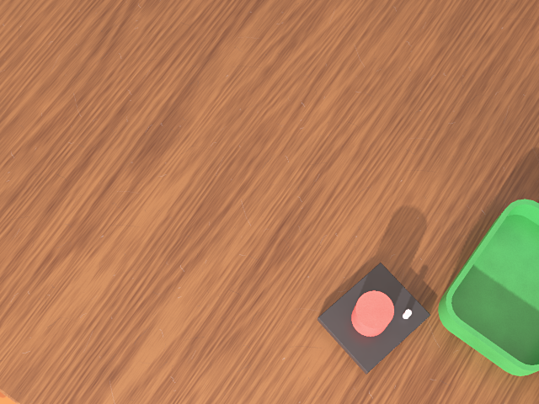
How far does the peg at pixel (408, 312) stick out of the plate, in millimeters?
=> 12mm.
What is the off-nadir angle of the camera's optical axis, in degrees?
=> 20 degrees.
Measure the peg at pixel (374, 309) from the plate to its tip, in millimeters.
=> 33mm.
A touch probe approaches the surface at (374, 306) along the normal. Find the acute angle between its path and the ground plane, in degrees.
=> 90 degrees.
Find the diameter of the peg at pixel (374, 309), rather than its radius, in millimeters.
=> 28mm.
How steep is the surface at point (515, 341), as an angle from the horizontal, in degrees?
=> 0 degrees.
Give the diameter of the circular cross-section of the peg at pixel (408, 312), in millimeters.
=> 5mm.
